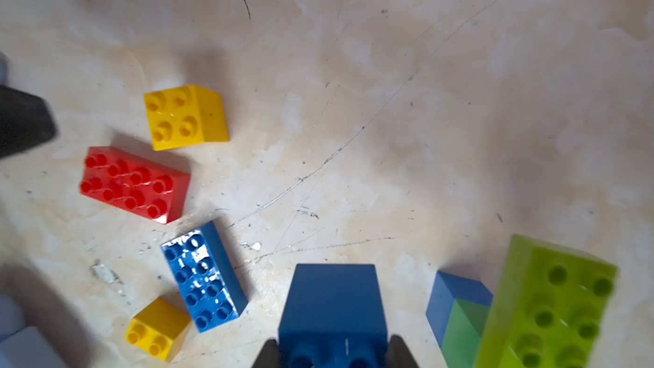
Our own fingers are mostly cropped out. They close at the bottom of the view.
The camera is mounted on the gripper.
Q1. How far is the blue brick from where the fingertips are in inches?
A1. 0.4 inches away.

